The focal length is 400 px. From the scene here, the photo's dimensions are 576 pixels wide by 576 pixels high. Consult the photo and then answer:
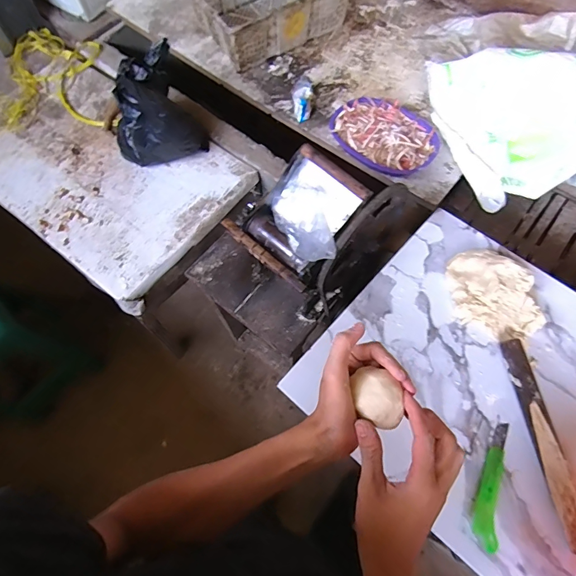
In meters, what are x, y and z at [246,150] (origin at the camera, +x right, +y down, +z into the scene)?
(-0.126, -0.417, 1.198)

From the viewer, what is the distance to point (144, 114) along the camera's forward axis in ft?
3.42

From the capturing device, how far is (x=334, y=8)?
1312mm

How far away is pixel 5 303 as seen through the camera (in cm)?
148.4

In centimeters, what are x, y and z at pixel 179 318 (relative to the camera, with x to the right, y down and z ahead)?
(-42.9, 12.0, 156.4)

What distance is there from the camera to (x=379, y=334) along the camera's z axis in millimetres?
712

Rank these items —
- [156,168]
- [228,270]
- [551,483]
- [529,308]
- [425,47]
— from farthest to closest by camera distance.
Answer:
[425,47] → [156,168] → [228,270] → [529,308] → [551,483]

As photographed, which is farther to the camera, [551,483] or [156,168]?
[156,168]

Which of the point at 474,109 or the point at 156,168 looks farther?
the point at 156,168

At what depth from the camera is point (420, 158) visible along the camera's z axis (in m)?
1.08

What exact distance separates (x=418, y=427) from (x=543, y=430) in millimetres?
380

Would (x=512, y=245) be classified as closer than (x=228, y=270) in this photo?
No

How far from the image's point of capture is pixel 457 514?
0.60 m

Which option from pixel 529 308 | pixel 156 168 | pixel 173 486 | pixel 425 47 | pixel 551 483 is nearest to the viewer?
pixel 173 486

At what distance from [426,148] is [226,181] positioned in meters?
0.57

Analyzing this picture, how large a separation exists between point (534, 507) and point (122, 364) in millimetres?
1286

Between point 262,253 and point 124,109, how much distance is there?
1.970ft

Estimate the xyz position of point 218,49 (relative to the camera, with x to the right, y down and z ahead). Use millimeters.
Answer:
(-237, -812, 1348)

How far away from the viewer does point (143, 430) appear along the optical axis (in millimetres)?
1404

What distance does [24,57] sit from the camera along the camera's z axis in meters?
1.40

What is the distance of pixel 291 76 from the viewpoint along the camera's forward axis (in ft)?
4.26

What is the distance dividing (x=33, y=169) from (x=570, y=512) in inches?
59.32

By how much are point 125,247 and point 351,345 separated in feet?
2.87
